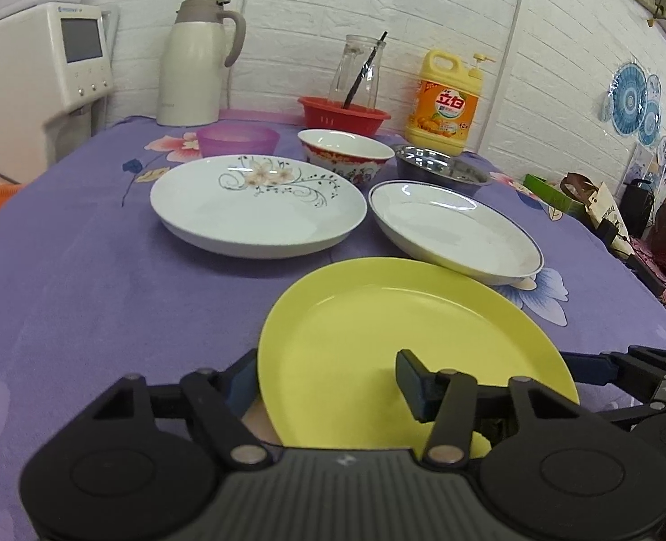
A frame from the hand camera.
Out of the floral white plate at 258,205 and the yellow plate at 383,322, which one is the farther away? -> I'd go with the floral white plate.
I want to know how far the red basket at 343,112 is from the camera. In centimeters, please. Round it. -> I'd estimate 54 centimeters.
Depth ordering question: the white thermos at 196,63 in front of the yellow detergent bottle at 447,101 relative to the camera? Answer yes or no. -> yes
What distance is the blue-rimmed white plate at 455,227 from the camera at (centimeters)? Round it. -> Roughly 34 centimeters.
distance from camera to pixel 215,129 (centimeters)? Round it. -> 38 centimeters, roughly.
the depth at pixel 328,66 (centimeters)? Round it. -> Approximately 65 centimeters.
